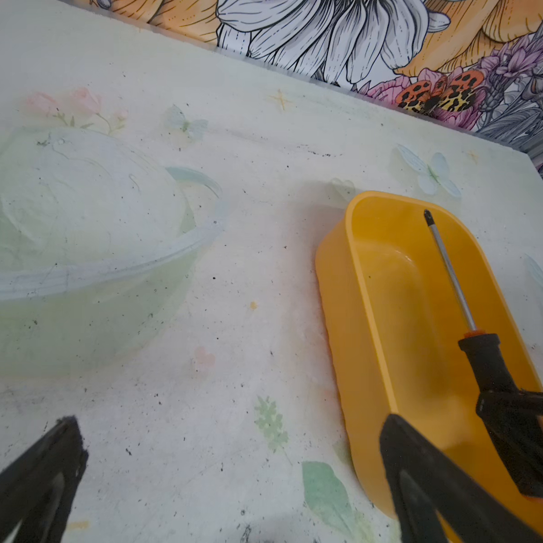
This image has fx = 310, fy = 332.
| fingertips to the screwdriver along approach axis | 10.6 cm. |
| the screwdriver side-to-side offset relative to the gripper | 17.9 cm to the right. |
